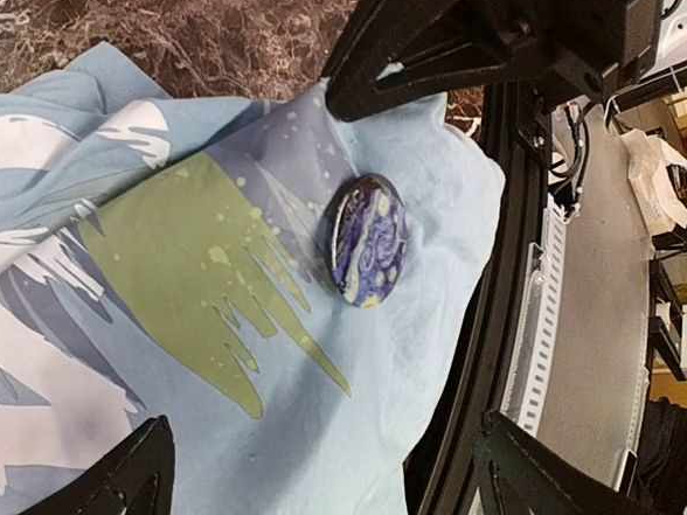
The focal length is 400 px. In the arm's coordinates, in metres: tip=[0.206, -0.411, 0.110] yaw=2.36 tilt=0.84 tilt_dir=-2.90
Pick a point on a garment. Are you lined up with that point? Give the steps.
Garment: pixel (132, 270)
Where the gripper would land if lowered vertically: (270, 425)
Error right in the image ≈ -0.044 m
Error up in the image ≈ 0.045 m
Image right, in the arm's axes = (cos(yaw), sin(yaw)) = (cos(2.36), sin(2.36)) = (-0.710, 0.704)
Image up, in the arm's axes = (-sin(yaw), cos(yaw)) = (-0.704, -0.710)
Move = error right × image right + error up × image up = -0.044 × (-0.710, 0.704) + 0.045 × (-0.704, -0.710) = (0.000, -0.063) m
New position = tip + move = (0.206, -0.411) + (0.000, -0.063) = (0.206, -0.474) m
Length of the move = √(0.000² + (-0.063)²) = 0.063 m
Lined up (within 0.02 m)? 0.063 ≥ 0.02, so no
